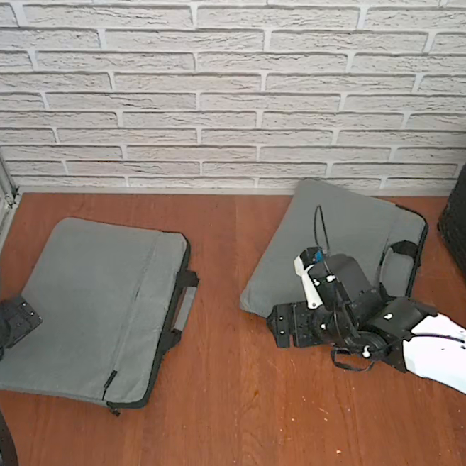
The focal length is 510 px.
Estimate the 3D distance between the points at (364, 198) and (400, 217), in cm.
9.6
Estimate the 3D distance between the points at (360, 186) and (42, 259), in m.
0.76
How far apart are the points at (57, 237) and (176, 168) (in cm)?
31.7
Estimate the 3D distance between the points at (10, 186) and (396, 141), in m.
0.91
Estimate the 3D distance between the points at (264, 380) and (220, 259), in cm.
28.6
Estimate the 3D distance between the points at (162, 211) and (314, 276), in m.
0.61
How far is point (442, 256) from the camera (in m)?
1.12
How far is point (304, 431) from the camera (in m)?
0.88
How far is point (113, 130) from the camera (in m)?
1.14
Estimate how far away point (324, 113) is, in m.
1.11
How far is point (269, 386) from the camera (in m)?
0.93
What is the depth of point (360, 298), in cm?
65.9
